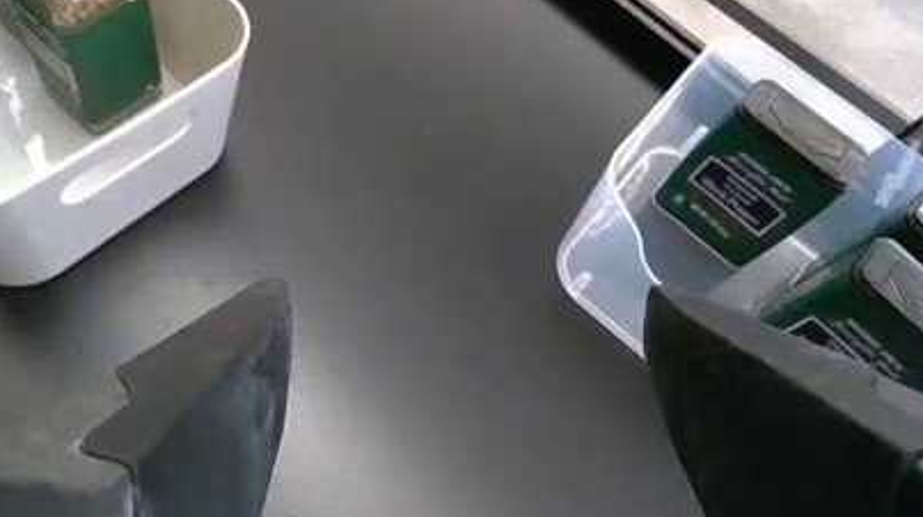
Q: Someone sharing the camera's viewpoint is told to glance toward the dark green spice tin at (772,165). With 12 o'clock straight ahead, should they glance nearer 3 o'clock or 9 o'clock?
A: 3 o'clock
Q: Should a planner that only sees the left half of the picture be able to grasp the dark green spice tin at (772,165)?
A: no
